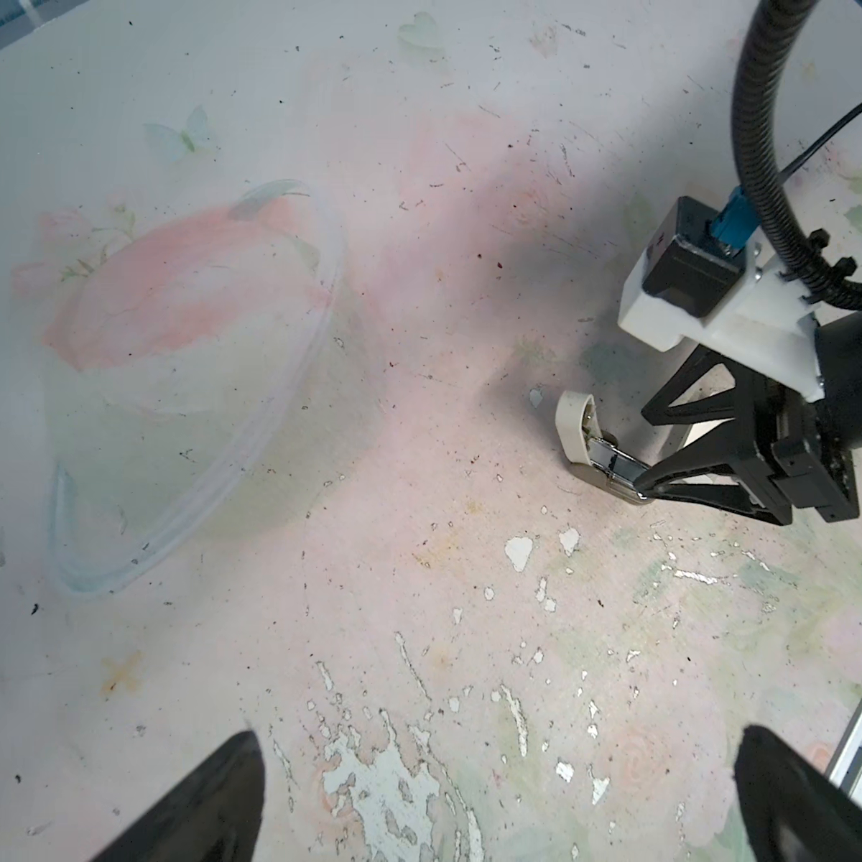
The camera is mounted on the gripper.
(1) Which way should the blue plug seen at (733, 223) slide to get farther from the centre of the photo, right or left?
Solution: right
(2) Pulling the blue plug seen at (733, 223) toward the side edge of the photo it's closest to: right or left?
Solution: right
